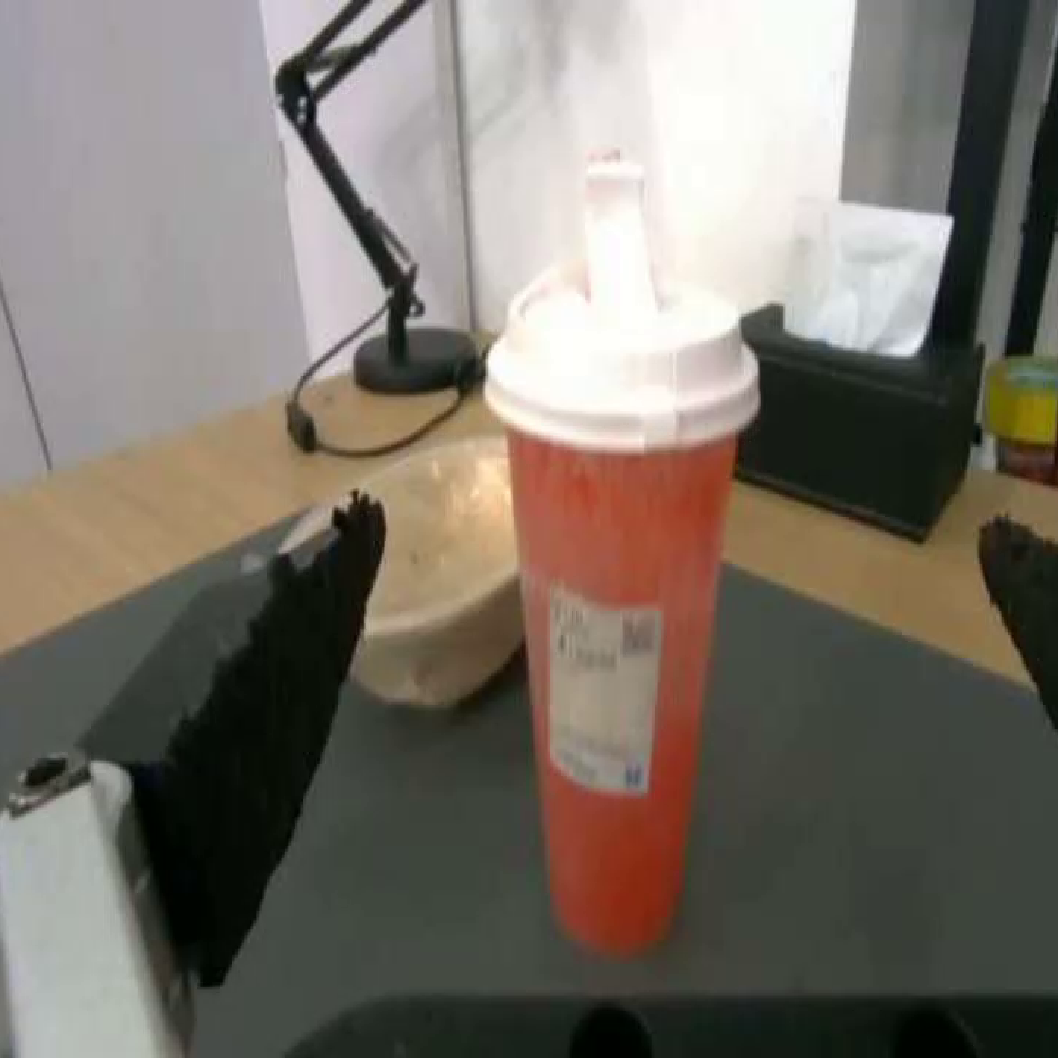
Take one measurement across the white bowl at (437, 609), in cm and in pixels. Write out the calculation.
Real span ≈ 15.8 cm
Edge pixels: (437, 445), (437, 707)
Span in pixels = 707 - 445 = 262 px
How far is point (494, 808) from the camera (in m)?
0.346
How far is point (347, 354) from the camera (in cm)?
118.8
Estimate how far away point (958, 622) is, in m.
0.469
